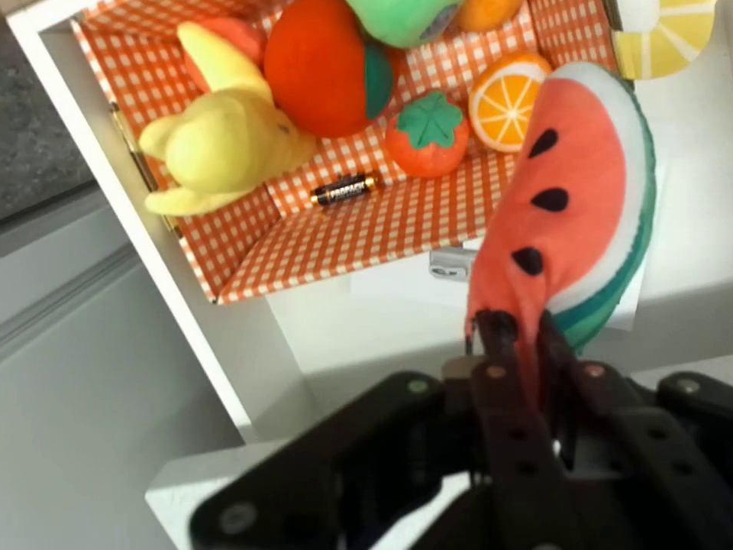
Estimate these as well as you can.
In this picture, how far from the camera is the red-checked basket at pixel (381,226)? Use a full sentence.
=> The z-distance from the camera to the red-checked basket at pixel (381,226) is 0.354 m.
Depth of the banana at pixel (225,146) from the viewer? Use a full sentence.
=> The estimated depth of the banana at pixel (225,146) from the camera is 0.291 m.
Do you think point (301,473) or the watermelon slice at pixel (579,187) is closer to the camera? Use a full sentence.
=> Between point (301,473) and the watermelon slice at pixel (579,187), the lens is nearest to point (301,473).
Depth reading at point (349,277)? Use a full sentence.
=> Measured from the camera, point (349,277) is 0.452 m away.
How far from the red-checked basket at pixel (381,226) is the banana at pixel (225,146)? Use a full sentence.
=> Going straight from the banana at pixel (225,146) to the red-checked basket at pixel (381,226) covers 0.108 m.
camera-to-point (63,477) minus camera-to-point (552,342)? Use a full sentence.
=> Point (63,477) is more remote from the camera than point (552,342) by 0.263 m.
